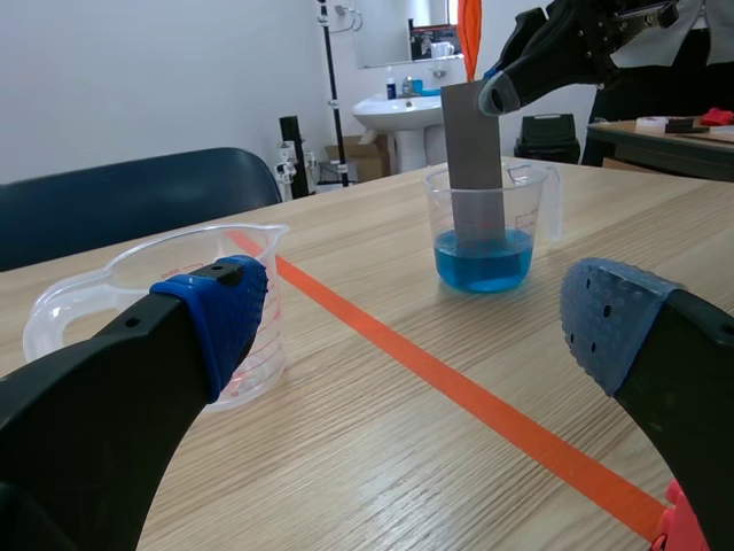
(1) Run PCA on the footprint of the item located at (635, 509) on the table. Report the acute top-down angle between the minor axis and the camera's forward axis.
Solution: about 56 deg
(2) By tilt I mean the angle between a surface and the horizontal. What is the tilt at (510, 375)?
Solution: about 0 deg
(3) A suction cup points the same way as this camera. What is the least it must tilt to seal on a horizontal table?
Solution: about 66 deg
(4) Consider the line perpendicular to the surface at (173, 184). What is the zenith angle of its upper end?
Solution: about 53 deg
